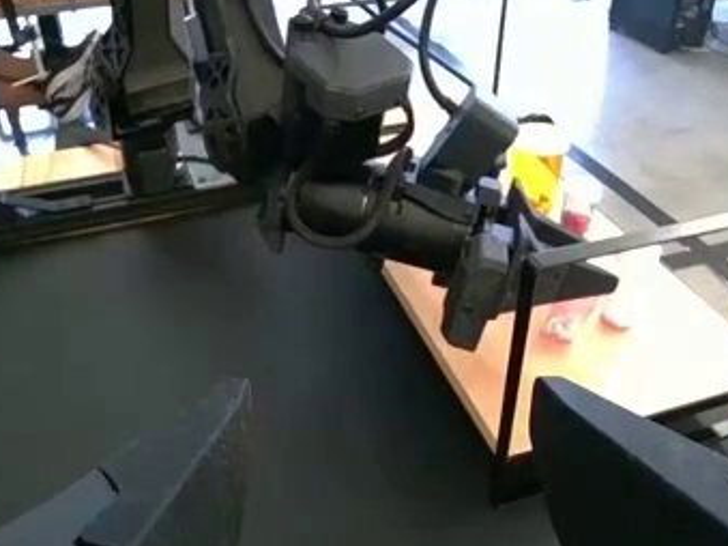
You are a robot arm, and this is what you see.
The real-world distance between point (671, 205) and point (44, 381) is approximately 220.6 cm.
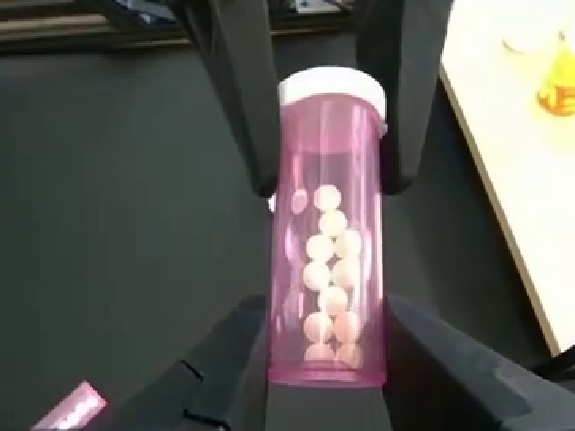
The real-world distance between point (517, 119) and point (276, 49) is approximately 25.6 cm.
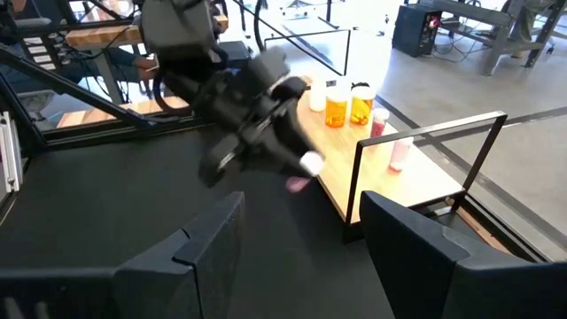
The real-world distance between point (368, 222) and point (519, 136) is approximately 257.2 cm.
